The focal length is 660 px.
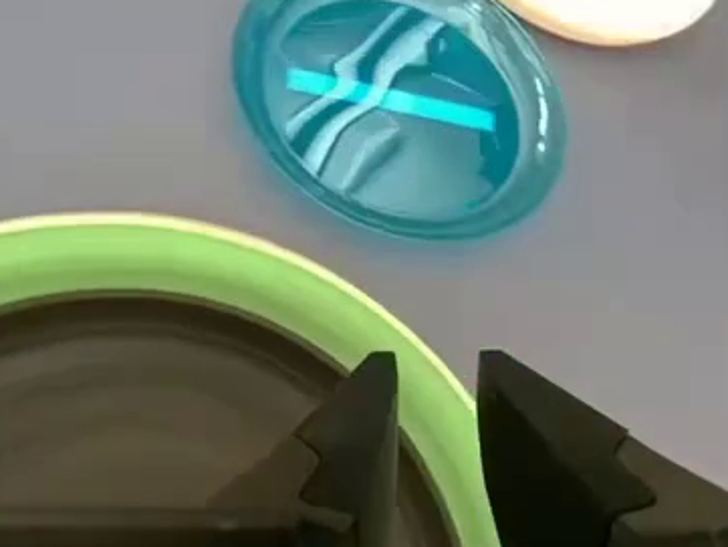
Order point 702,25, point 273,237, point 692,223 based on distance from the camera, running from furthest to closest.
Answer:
point 702,25, point 692,223, point 273,237

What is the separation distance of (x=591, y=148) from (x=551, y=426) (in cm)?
27.9

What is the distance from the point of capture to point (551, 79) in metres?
0.330

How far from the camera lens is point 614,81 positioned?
1.151 feet

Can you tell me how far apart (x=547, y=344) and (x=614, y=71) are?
6.71 inches

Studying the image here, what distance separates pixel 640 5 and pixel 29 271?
34.1 cm

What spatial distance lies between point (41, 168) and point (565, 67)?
259mm

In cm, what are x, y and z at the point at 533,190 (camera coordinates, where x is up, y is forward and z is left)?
(3.9, 30.4, -7.9)

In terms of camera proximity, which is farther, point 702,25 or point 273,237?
point 702,25

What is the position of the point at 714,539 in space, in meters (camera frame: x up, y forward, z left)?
(-0.018, 0.044, -0.024)

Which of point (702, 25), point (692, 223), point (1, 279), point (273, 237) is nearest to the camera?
point (1, 279)

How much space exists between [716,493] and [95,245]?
0.185 meters

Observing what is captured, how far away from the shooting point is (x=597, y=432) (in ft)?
0.248

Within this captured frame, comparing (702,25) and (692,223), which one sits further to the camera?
(702,25)

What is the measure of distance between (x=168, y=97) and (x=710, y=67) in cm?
31.0

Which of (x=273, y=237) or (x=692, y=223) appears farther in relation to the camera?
(x=692, y=223)

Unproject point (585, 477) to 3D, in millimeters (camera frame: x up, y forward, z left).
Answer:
(-20, 65, -22)

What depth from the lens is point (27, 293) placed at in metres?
0.197

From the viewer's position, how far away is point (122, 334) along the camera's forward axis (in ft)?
0.711

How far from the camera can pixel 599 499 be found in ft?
0.200

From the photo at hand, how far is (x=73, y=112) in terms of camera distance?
0.843ft

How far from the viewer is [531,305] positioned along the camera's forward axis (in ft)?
0.927

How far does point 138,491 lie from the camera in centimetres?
21.0
